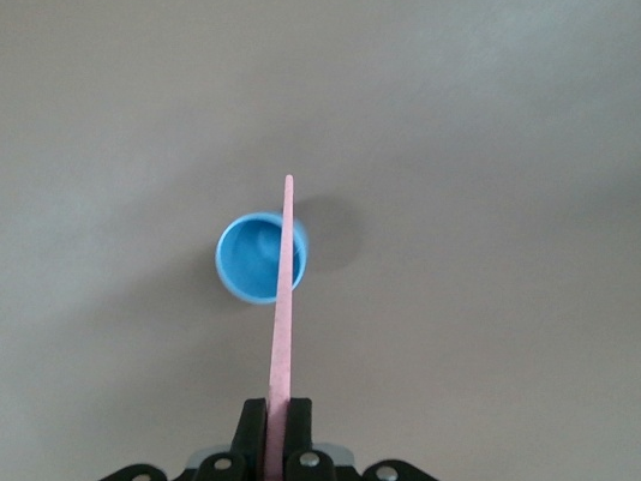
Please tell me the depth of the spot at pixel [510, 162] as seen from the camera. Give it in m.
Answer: 0.475 m.
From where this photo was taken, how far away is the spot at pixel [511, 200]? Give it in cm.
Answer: 48.1 cm.
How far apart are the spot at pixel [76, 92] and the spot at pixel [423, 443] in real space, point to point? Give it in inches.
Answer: 21.9 in.
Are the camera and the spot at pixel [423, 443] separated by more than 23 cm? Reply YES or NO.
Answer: YES.
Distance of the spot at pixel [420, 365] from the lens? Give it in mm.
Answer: 521 mm.
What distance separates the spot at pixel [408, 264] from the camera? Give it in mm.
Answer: 502 mm.
